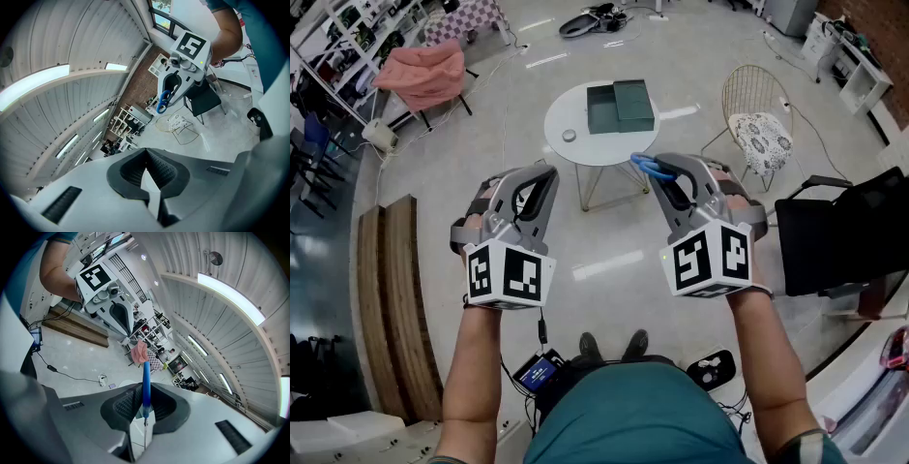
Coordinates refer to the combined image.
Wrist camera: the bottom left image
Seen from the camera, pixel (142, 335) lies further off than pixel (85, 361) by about 11 ft.
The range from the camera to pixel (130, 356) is 16 ft.
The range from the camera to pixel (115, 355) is 11 ft.
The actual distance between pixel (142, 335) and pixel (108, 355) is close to 10 ft.
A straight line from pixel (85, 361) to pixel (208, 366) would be 32 ft long.
